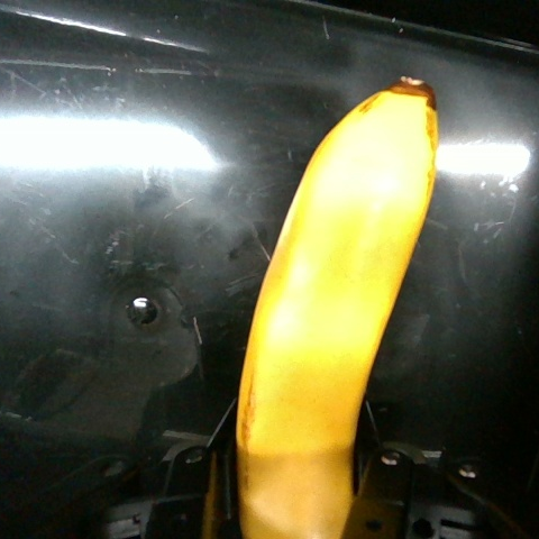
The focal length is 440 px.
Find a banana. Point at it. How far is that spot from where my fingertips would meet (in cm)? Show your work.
Where the fingertips would meet: at (300, 438), depth ≈ 16.4 cm
Banana: at (358, 210), depth ≈ 10.9 cm
Forward = object depth - fingertip depth = 10.9 - 16.4 = -5.5 cm
Right of the fingertips ≈ 1.8 cm
Down from the fingertips ≈ -7.8 cm
Distance = √(forward² + right² + down²) = √((-5.5)² + 1.8² + (-7.8)²) = 9.7 cm
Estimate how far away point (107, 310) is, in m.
0.152
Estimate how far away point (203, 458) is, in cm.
11.6
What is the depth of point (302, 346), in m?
0.113
